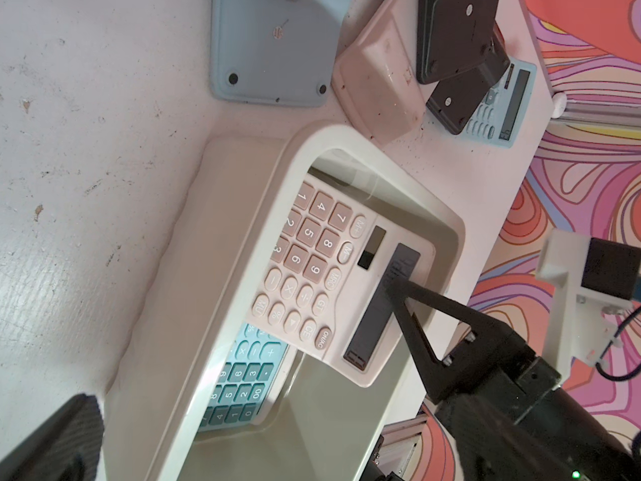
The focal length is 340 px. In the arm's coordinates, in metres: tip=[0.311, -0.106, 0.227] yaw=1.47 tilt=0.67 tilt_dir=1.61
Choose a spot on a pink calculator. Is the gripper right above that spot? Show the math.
Pink calculator: pixel (311, 273)
Where the gripper would land: (119, 208)
Offset right in the image ~ 0.106 m
Offset up in the image ~ -0.046 m
Image right, in the arm's axes = (cos(yaw), sin(yaw)) = (cos(1.47), sin(1.47)) = (0.101, 0.995)
Image up, in the arm's axes = (-sin(yaw), cos(yaw)) = (-0.995, 0.101)
Move = offset right * image right + offset up * image up = 0.106 * (0.101, 0.995) + (-0.046) * (-0.995, 0.101) = (0.056, 0.101) m
Target = tip + move = (0.311, -0.106) + (0.056, 0.101) = (0.367, -0.005) m
Distance to move = sqrt(0.056**2 + 0.101**2) = 0.115 m
Lined up (within 0.02 m)? 0.115 >= 0.02, so no
